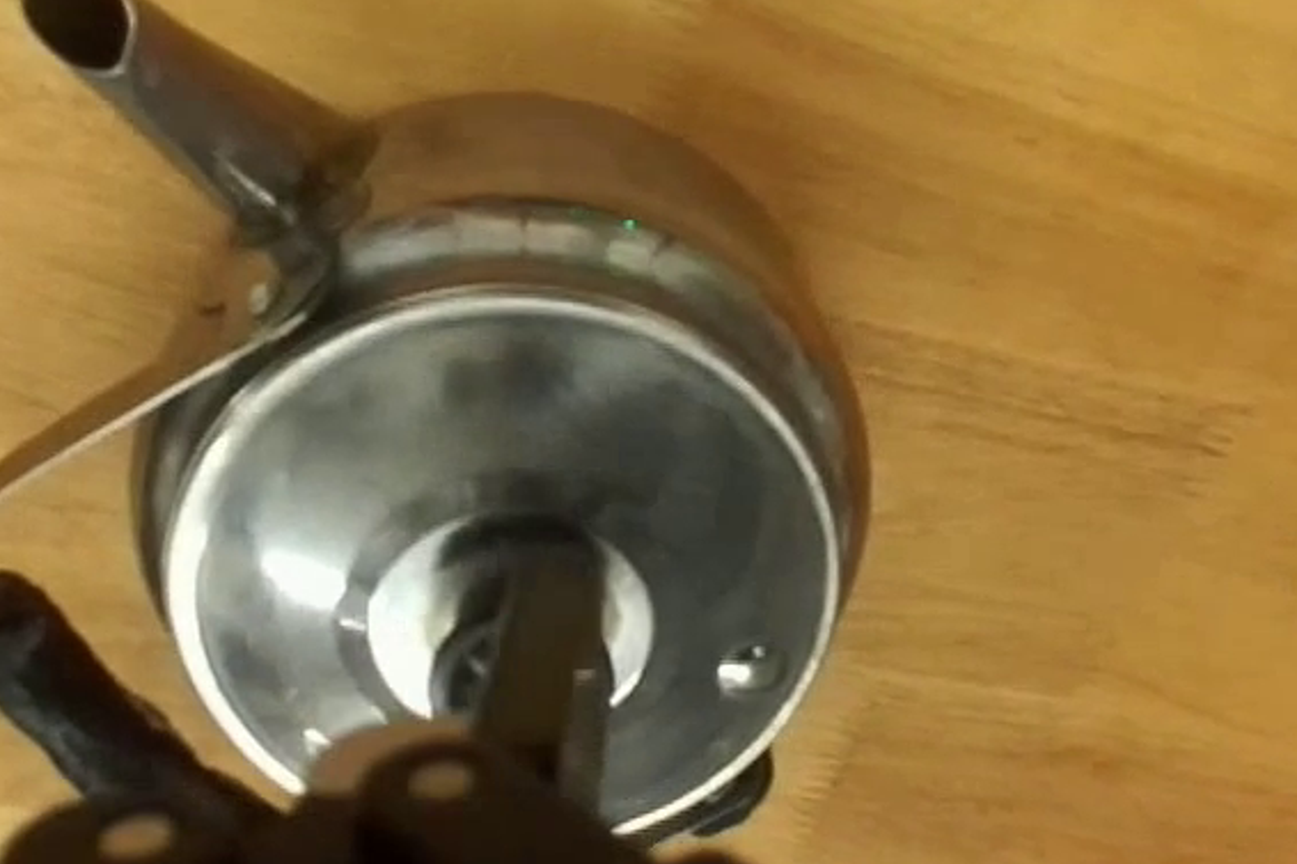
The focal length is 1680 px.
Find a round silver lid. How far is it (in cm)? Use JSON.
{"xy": [486, 409], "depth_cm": 20.7}
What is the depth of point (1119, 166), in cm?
29.9
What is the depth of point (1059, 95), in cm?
29.1
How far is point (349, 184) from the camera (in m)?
0.221
